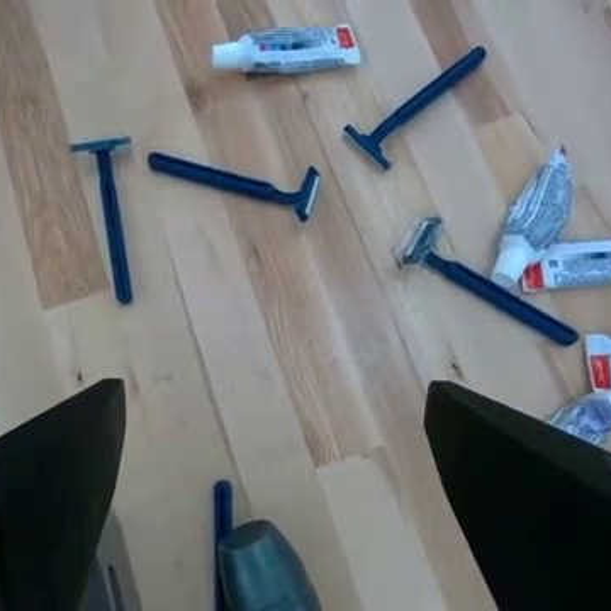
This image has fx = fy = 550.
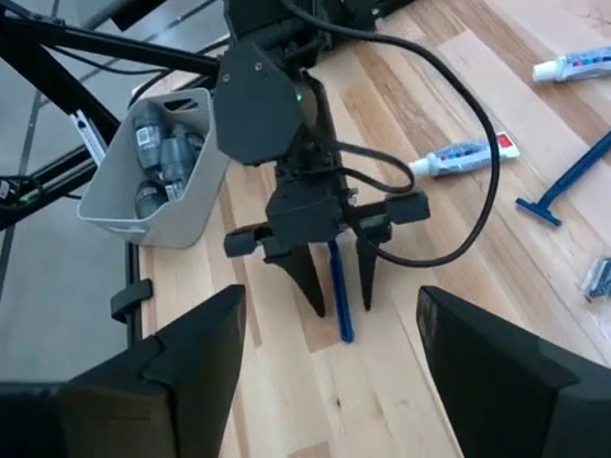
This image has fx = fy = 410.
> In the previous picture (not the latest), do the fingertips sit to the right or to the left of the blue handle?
right
